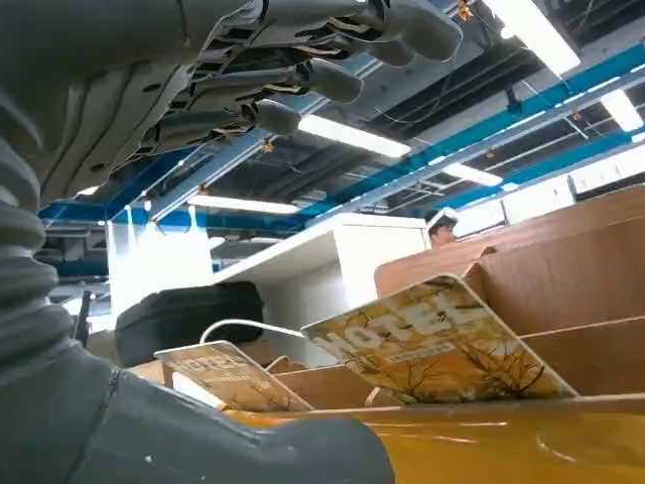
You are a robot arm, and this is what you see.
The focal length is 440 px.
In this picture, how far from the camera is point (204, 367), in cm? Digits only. 17.7
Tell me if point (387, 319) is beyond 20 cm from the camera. Nope.
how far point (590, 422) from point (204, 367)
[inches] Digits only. 5.4
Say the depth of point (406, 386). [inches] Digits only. 5.2
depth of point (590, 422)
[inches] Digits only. 3.8
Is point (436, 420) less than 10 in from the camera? Yep.
